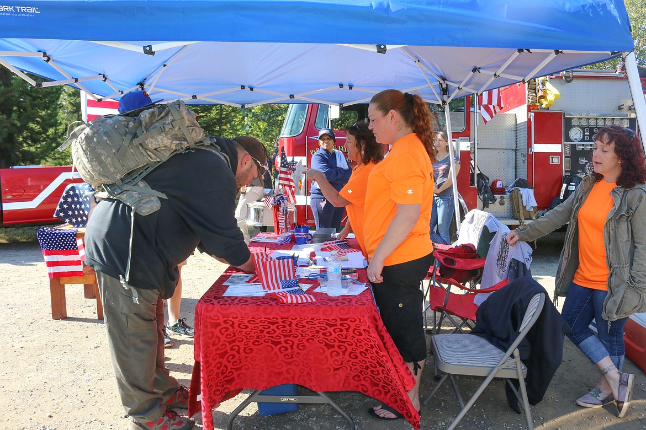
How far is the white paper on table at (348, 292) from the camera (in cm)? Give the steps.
Edge pixels: (313, 290), (365, 289)
Actual size ≈ 27.7 cm
Apparent size = sqrt((365 - 313)^2 + (290 - 289)^2) = 52 px
Focal length ≈ 450 px
Depth = focal length * actual size / apparent size = 450 * 27.7 / 52 = 239.7 cm
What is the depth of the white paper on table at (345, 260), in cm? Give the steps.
Edge pixels: (316, 260), (366, 260)
Actual size ≈ 32.9 cm
Apparent size = 366 - 316 = 50 px
Depth = focal length * actual size / apparent size = 450 * 32.9 / 50 = 296.1 cm
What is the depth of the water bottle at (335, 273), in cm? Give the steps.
Edge pixels: (333, 250), (334, 296)
Actual size ≈ 24.7 cm
Apparent size = sqrt((334 - 333)^2 + (296 - 250)^2) = 46 px
Depth = focal length * actual size / apparent size = 450 * 24.7 / 46 = 241.6 cm
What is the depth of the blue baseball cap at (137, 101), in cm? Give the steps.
Edge pixels: (117, 109), (151, 99)
Actual size ≈ 22.3 cm
Apparent size = sqrt((151 - 117)^2 + (109 - 99)^2) = 35 px
Depth = focal length * actual size / apparent size = 450 * 22.3 / 35 = 286.7 cm
